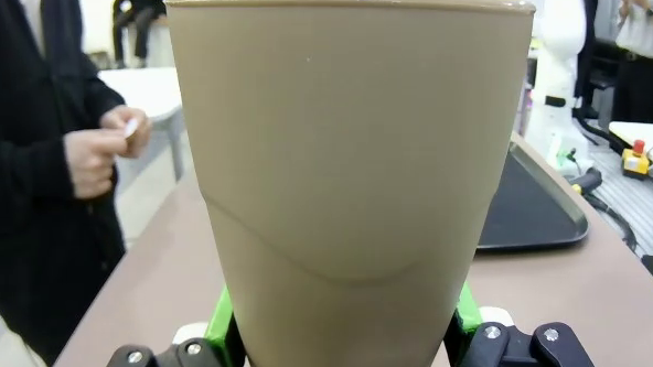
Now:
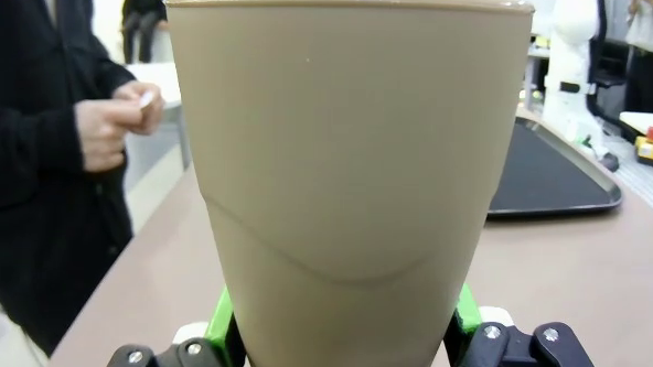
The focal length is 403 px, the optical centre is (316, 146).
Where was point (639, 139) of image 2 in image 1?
[626, 151]
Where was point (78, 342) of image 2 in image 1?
[71, 364]
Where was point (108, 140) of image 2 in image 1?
[96, 170]
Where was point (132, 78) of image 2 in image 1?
[120, 102]
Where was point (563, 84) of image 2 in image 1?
[548, 98]
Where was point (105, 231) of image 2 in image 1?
[97, 248]
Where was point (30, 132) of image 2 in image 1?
[23, 165]
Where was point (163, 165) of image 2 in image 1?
[157, 169]
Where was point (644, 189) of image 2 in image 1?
[627, 205]
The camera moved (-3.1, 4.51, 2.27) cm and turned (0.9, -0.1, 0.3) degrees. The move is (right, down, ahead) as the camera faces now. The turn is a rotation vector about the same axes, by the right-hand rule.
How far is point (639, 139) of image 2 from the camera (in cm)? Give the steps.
Same point in image 1: (626, 151)
Lens distortion: too large to triangulate
Depth: about 86.9 cm
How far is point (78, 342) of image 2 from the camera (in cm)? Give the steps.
Same point in image 1: (71, 364)
Lens distortion: too large to triangulate
Depth: about 22.4 cm
